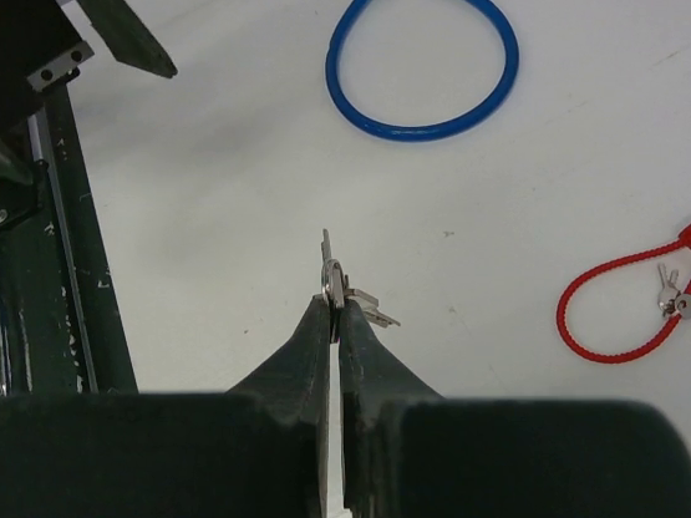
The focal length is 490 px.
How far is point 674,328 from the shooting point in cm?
30.6

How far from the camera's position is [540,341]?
32.4 centimetres

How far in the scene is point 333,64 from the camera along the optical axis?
46.6cm

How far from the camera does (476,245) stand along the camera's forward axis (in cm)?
36.3

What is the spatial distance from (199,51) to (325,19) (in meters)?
0.144

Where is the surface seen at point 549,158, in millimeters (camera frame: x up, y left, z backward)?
(79, -160, -381)

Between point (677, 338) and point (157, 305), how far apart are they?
378 millimetres

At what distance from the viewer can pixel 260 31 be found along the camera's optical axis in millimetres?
524

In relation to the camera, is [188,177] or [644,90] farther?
[188,177]

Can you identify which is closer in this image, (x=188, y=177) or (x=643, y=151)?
(x=643, y=151)

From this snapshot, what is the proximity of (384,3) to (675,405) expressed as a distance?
0.440m

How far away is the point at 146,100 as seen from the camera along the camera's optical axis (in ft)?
1.695

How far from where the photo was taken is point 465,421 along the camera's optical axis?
0.034 m

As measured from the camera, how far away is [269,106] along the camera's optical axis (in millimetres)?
472

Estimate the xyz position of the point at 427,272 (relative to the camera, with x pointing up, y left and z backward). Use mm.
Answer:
(-10, -61, -363)

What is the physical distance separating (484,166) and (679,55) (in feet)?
0.613

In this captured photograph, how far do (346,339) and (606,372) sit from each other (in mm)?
263

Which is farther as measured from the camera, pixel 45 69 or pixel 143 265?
pixel 143 265

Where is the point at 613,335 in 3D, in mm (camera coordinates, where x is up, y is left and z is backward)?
(-50, -173, -316)

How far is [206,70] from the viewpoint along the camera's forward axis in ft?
1.692

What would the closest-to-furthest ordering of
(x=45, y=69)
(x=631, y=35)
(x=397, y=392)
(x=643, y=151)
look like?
(x=397, y=392) → (x=45, y=69) → (x=643, y=151) → (x=631, y=35)

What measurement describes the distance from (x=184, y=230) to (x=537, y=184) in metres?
0.296

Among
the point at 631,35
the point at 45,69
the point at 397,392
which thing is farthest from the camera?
the point at 631,35
